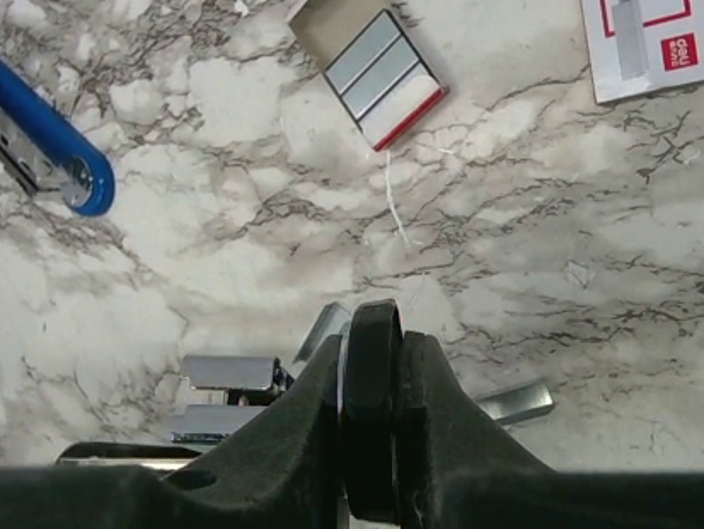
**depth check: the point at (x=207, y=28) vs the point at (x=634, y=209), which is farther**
The point at (x=207, y=28)

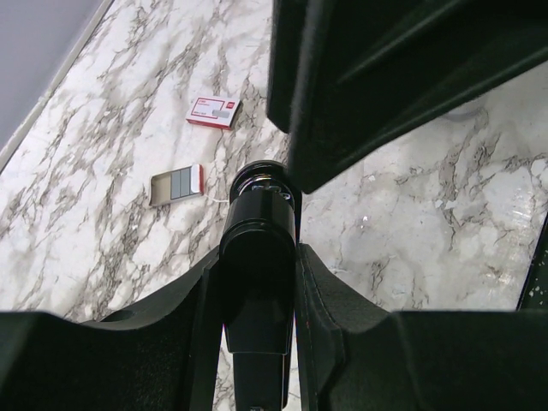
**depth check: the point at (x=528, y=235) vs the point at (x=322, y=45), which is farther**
The point at (x=528, y=235)

